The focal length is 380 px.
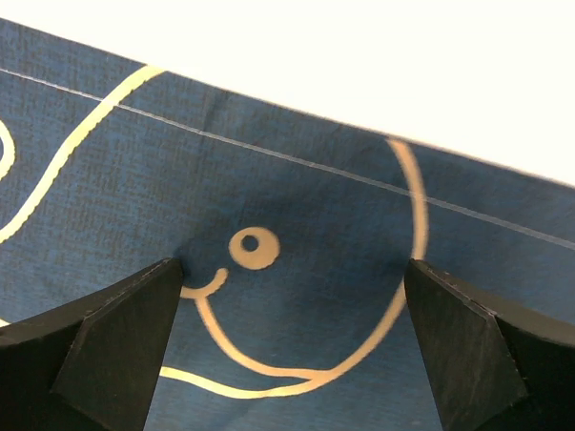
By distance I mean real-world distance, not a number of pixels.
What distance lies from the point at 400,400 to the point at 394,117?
12.0cm

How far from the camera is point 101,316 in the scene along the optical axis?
0.298ft

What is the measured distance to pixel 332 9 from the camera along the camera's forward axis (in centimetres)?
13.3

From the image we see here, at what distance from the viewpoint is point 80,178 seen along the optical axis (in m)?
0.144

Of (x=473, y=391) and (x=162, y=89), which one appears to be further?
(x=162, y=89)

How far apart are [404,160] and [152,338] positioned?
4.32 inches

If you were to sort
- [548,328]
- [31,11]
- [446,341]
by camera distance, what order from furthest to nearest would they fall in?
[31,11] → [446,341] → [548,328]

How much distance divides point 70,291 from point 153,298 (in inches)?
2.11

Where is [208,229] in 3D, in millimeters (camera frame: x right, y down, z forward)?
(-31, 5, 148)

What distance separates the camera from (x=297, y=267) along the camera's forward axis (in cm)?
15.1

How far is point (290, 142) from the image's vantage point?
14.1 cm

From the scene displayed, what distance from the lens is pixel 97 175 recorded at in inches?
5.65

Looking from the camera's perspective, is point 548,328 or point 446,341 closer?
point 548,328

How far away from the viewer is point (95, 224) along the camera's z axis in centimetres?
14.7

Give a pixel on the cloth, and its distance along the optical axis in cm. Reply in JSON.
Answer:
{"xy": [303, 205], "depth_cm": 14.6}

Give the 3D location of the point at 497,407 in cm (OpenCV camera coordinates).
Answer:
(4.5, 4.2, 8.0)

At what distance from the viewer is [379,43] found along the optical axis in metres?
0.136

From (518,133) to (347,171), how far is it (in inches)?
2.63
